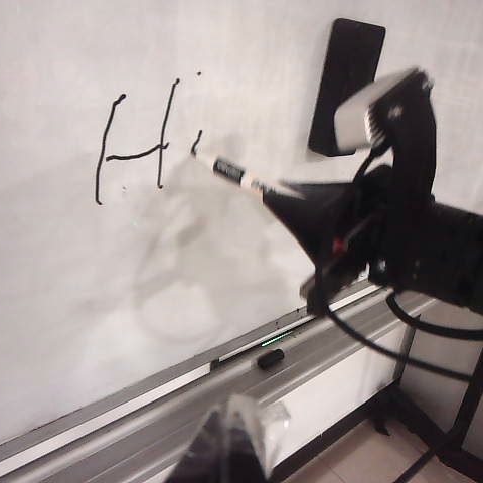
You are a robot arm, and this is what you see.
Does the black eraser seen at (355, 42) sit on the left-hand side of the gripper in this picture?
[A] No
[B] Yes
A
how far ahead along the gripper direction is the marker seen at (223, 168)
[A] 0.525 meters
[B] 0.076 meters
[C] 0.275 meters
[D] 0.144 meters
C
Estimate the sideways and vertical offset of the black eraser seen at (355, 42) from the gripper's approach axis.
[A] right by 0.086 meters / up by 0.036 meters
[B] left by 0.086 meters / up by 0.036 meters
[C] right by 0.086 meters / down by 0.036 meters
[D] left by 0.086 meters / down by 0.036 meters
A
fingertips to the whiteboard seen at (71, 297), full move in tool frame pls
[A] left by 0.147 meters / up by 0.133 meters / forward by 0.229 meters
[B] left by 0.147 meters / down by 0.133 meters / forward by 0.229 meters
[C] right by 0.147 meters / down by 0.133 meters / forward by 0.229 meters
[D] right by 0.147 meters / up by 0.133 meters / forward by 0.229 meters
B
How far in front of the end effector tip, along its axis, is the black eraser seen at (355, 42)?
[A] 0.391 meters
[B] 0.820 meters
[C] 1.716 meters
A
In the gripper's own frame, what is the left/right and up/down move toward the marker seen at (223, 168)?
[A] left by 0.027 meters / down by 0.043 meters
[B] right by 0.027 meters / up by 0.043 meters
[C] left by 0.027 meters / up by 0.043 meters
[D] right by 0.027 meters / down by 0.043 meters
A
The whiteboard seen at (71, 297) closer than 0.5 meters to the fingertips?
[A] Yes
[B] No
A
